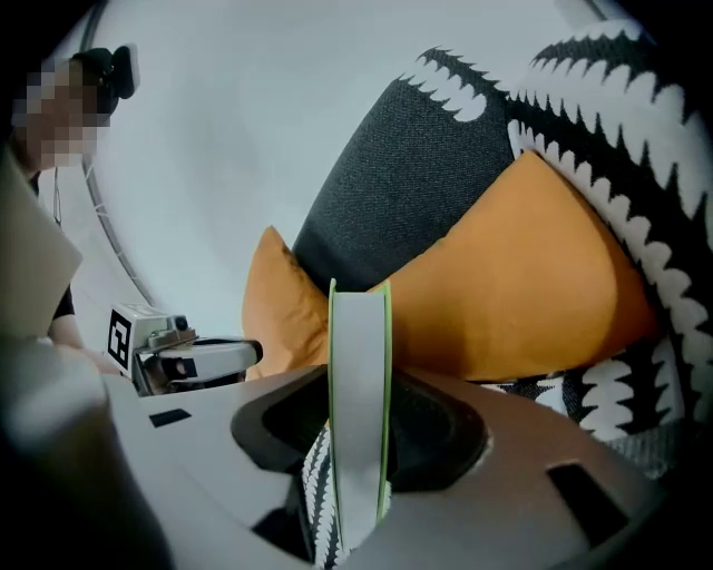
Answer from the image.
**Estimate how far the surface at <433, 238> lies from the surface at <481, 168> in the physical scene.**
About 9.7 cm

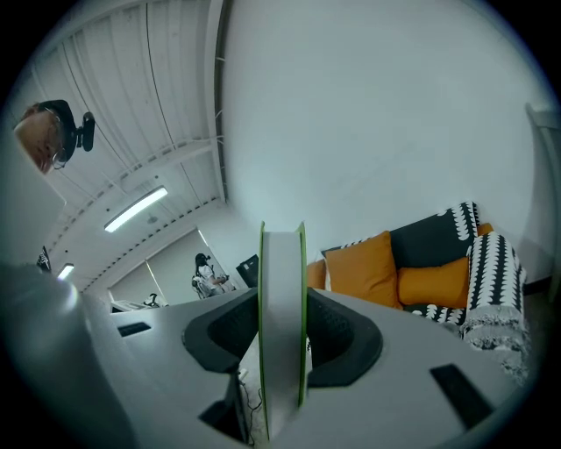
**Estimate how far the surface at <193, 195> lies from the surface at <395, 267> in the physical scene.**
About 341.2 cm

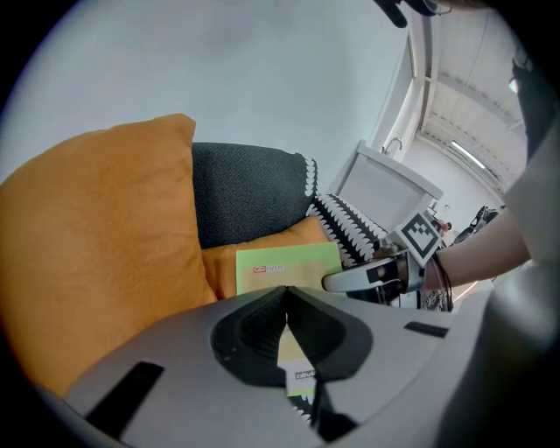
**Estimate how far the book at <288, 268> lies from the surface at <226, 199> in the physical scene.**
About 16.2 cm

